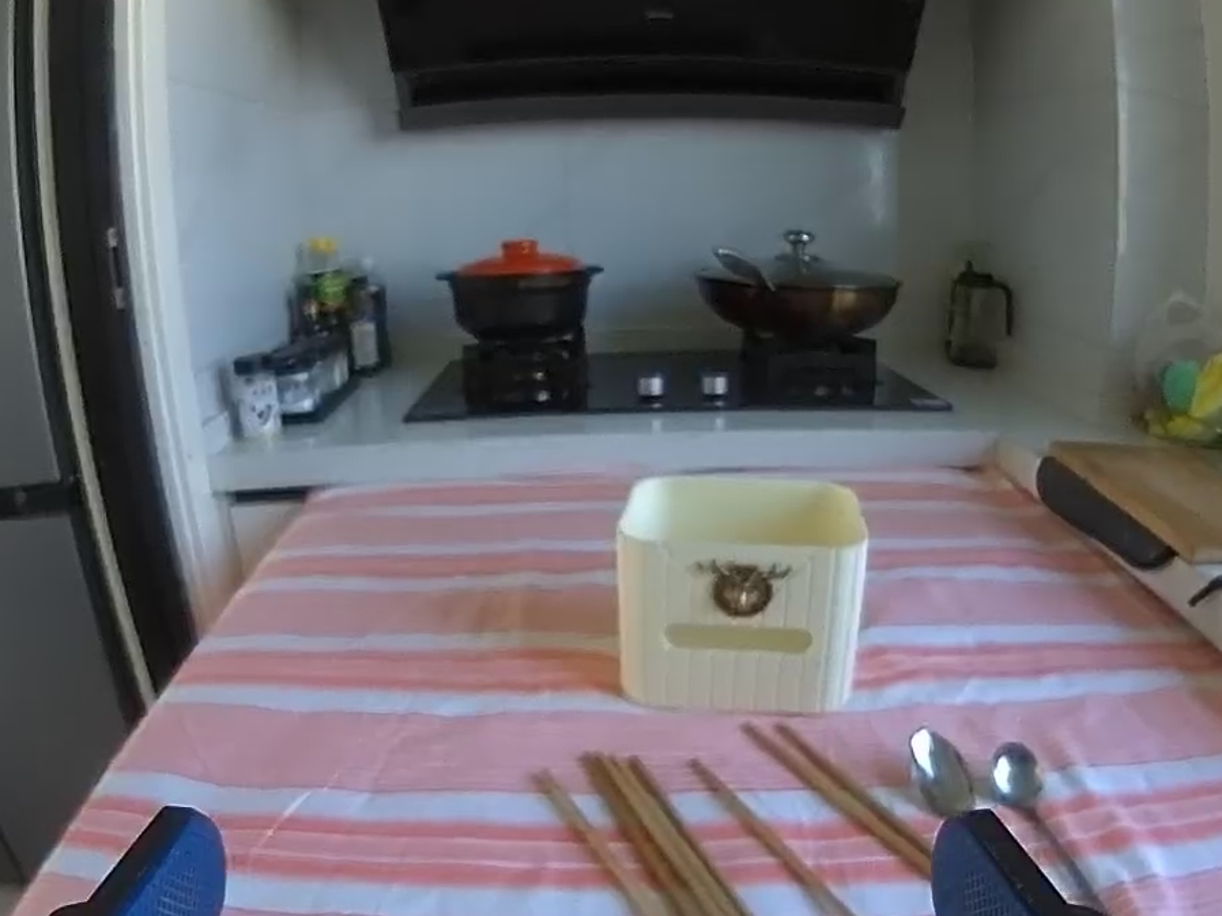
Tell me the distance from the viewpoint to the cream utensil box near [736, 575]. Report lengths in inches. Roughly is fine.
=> 20 in.
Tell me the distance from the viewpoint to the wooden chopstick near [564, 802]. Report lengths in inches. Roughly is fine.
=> 19 in.
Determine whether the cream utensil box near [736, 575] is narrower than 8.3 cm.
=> No.
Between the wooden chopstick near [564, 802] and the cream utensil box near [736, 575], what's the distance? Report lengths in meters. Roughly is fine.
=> 0.17 m.
